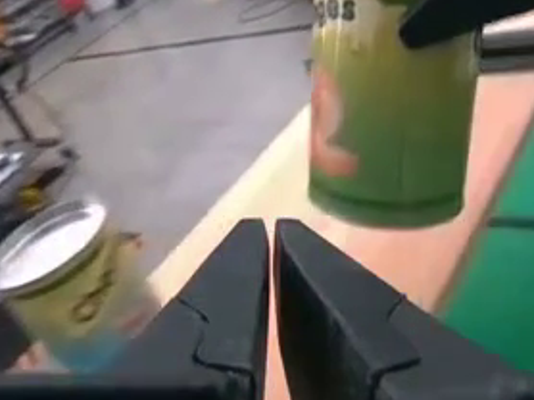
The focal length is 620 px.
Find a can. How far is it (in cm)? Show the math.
Pixel: (392, 93)
Endpoints: (311, 92), (472, 95)
Apparent size = √((472 - 311)² + (95 - 92)²) = 161 px
Actual size ≈ 6.1 cm
Depth = focal length × actual size / apparent size = 620 × 6.1 / 161 = 23.5 cm
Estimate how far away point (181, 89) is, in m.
3.780
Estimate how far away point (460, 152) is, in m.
0.244
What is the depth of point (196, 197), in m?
2.577
